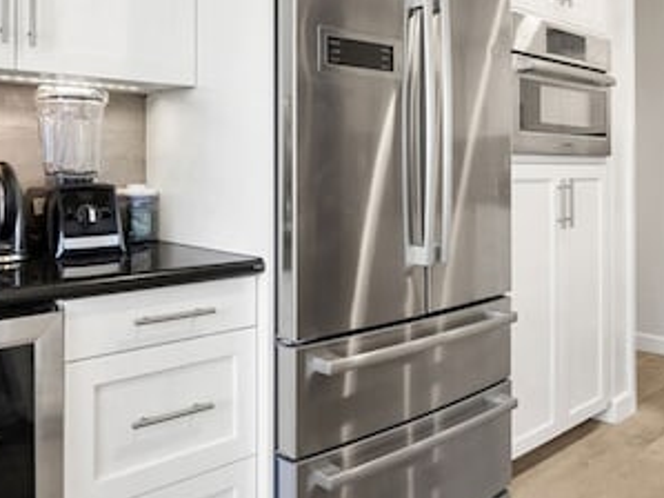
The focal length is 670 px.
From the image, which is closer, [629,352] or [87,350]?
[87,350]

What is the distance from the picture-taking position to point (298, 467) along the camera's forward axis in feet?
6.02

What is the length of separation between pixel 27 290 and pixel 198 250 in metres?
0.63

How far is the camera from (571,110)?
8.91 feet

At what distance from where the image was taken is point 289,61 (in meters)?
1.70

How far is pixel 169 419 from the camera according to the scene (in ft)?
5.66

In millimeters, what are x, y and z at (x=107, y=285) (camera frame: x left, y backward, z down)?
(490, -1567, 74)

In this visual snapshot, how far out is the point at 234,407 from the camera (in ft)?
6.04

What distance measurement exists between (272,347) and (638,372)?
293 cm

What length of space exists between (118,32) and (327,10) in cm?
60

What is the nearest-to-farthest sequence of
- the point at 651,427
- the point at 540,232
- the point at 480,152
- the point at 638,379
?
the point at 480,152 → the point at 540,232 → the point at 651,427 → the point at 638,379

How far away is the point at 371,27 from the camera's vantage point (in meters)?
1.83

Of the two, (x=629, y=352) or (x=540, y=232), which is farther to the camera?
(x=629, y=352)

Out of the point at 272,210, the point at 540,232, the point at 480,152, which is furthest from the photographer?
the point at 540,232

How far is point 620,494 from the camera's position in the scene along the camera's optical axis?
2.52 meters

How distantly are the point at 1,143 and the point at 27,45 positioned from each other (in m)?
0.42

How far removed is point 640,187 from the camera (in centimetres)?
434

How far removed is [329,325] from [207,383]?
0.34 meters

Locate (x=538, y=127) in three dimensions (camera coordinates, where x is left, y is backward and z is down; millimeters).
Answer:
(-814, -2552, -476)

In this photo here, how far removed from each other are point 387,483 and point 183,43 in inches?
55.8

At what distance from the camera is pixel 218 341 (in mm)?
1787

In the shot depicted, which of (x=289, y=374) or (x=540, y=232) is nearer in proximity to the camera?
(x=289, y=374)

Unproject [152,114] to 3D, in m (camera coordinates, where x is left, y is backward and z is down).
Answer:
(0.59, -2.28, -0.45)
